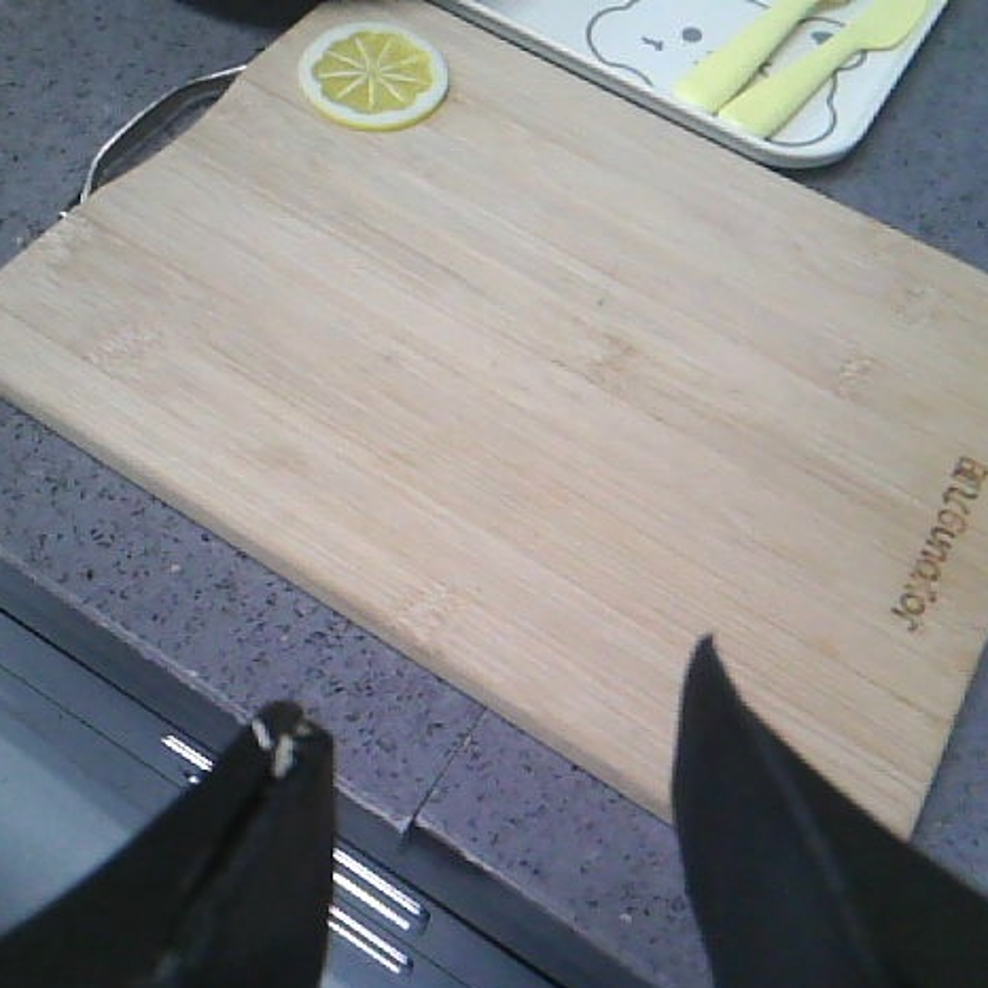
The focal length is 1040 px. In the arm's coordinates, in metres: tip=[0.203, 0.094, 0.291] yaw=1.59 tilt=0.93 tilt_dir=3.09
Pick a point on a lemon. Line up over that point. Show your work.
Lemon: pixel (372, 75)
Where the gripper would land: (448, 978)
Gap right in the image ~ -0.031 m
Gap up in the image ~ 0.317 m
Image right, in the arm's axes = (cos(yaw), sin(yaw)) = (cos(1.59), sin(1.59)) = (-0.019, 1.000)
Image up, in the arm's axes = (-sin(yaw), cos(yaw)) = (-1.000, -0.019)
Move = gap right * image right + gap up * image up = -0.031 * (-0.019, 1.000) + 0.317 * (-1.000, -0.019) = (-0.316, -0.037) m
Goal = tip + move = (0.203, 0.094) + (-0.316, -0.037) = (-0.113, 0.057) m
Length of the move = sqrt((-0.316)**2 + (-0.037)**2) = 0.318 m
Lined up before moving (within 0.02 m)? 0.318 >= 0.02, so no
